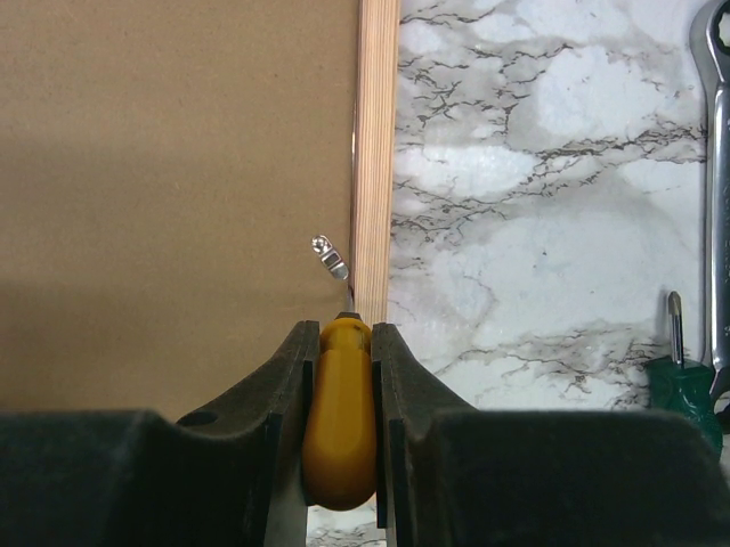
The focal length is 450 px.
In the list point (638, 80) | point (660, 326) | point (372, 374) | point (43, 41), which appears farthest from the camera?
point (660, 326)

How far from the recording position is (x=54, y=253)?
0.625ft

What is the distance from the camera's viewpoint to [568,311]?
239 millimetres

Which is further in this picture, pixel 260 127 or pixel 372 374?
pixel 260 127

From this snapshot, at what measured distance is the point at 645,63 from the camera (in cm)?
21.6

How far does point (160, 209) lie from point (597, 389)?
0.245 m

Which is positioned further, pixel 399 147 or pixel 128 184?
pixel 399 147

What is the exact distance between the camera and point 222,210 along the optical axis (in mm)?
196

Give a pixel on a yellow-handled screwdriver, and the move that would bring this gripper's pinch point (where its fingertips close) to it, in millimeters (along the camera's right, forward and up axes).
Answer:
(342, 410), offset (2, -70, -4)

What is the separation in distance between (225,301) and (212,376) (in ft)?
0.122

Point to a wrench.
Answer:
(720, 172)

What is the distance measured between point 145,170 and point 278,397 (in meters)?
0.146

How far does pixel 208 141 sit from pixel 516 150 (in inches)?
5.63

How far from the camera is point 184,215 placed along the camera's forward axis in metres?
0.194

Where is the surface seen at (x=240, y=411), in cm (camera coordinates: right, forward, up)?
(-2.2, 7.7, -2.3)

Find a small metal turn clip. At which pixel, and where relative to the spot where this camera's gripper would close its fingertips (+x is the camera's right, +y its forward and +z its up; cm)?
[329,258], offset (-1.2, 5.7, 2.8)

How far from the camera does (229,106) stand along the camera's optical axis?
188 mm

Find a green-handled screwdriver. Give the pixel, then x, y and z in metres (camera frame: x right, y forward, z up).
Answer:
(684,393), at (0.165, 0.231, -0.062)

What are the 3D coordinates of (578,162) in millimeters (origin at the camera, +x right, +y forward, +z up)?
(105, 222, 57)

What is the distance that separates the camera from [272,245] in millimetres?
202

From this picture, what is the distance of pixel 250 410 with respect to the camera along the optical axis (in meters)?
0.077
